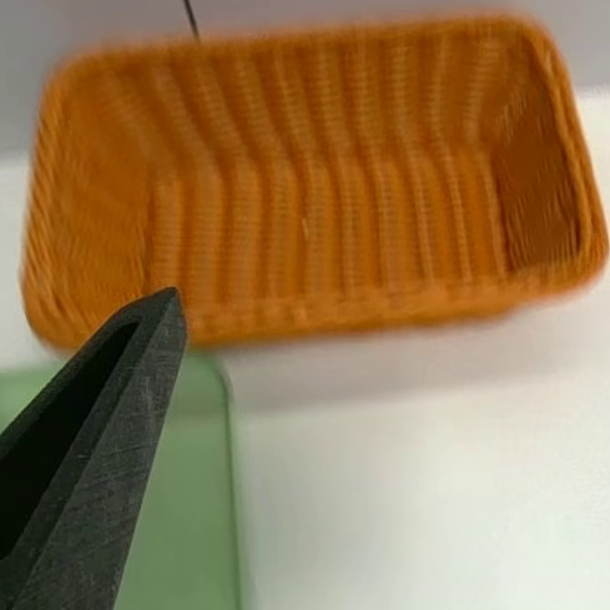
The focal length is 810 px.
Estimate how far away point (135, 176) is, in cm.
50.9
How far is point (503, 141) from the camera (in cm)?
52.7
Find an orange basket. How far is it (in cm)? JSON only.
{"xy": [321, 176], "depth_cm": 53.6}
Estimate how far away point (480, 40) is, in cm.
48.9
